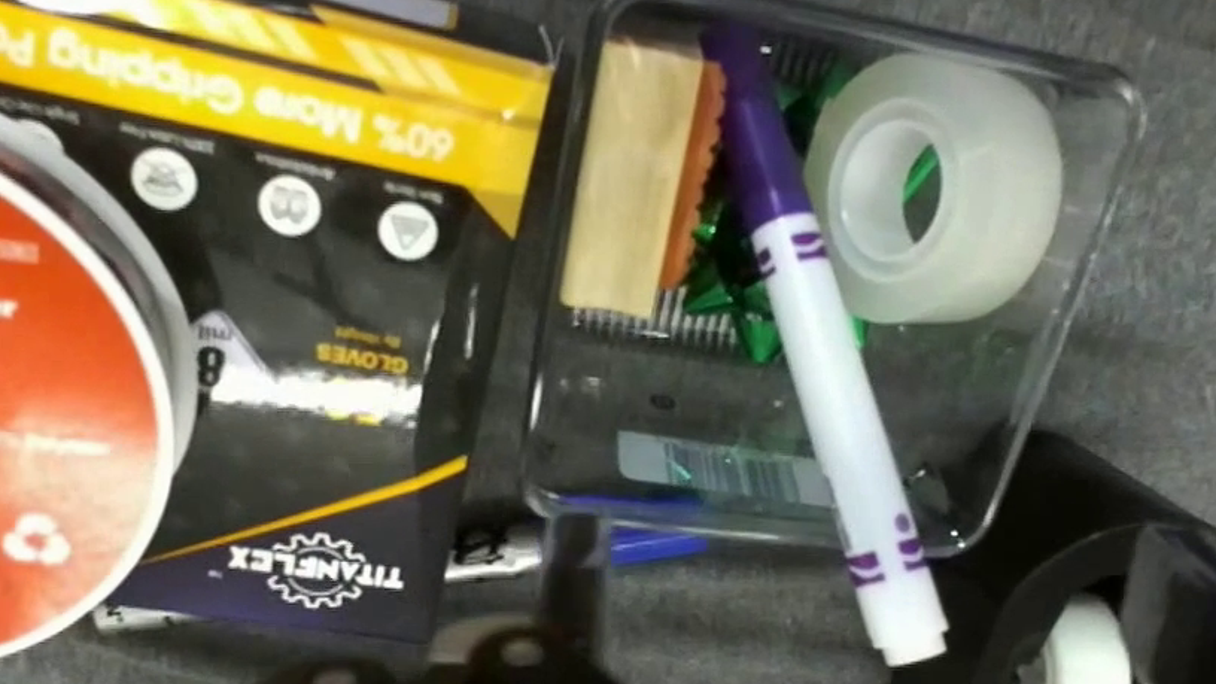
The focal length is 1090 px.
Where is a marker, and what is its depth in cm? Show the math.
Location: (839, 385)
Edges: (784, 353), (854, 332)
Span in the image = √((854 − 784)² + (353 − 332)²) = 73 px
True span ≈ 1.5 cm
Depth = focal length × true span / span in the image = 1090 × 1.5 / 73 = 22.4 cm
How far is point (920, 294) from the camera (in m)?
0.23
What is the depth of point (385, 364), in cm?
21.8
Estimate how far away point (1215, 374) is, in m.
0.31
